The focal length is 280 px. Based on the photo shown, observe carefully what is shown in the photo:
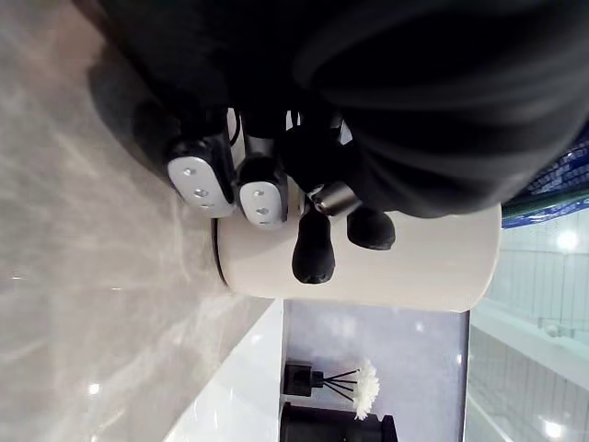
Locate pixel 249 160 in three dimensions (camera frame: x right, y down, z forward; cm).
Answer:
(-1.8, -2.5, 9.4)

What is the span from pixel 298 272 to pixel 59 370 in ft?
0.206

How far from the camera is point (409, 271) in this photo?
0.460ft

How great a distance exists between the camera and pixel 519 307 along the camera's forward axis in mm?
471

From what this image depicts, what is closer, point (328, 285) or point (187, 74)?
point (187, 74)

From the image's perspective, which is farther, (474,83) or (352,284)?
(352,284)

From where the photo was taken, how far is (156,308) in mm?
95

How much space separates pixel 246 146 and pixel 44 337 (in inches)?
2.82

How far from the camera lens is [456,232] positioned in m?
0.133

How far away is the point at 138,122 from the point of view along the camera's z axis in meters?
0.081

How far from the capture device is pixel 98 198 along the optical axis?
68 millimetres

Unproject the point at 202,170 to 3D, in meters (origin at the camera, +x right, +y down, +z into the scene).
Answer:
(-0.031, -0.019, 0.085)

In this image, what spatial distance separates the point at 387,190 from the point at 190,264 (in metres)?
0.084

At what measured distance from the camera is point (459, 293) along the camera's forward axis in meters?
0.141

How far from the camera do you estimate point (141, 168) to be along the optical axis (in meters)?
0.083

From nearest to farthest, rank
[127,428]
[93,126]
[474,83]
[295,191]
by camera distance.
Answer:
[474,83], [93,126], [127,428], [295,191]

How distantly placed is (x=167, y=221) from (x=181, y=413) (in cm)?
8.7

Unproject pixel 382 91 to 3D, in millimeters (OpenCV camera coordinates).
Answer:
(14, -24, 47)

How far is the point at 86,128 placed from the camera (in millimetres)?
64

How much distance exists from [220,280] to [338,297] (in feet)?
0.209

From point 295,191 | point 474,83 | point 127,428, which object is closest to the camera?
point 474,83

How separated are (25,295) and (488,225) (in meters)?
0.161

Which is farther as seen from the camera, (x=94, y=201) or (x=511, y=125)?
(x=94, y=201)
